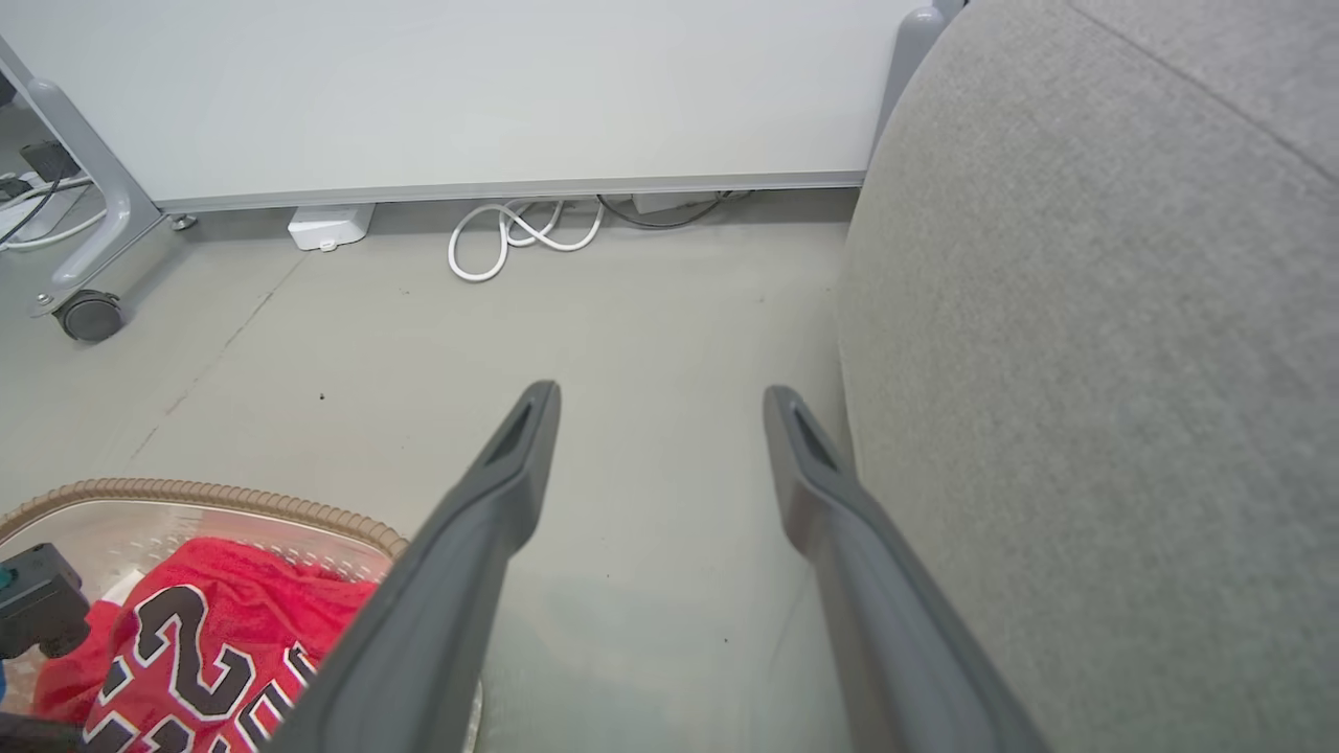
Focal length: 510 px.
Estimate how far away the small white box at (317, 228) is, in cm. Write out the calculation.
Actual size: about 10.2 cm
Edges: (288, 230), (368, 226)
Apparent size = sqrt((368 - 288)^2 + (230 - 226)^2) = 80 px
Depth = focal length * actual size / apparent size = 510 * 10.2 / 80 = 65.0 cm
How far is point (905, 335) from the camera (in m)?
0.23
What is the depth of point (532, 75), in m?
0.52
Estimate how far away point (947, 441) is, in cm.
18.3
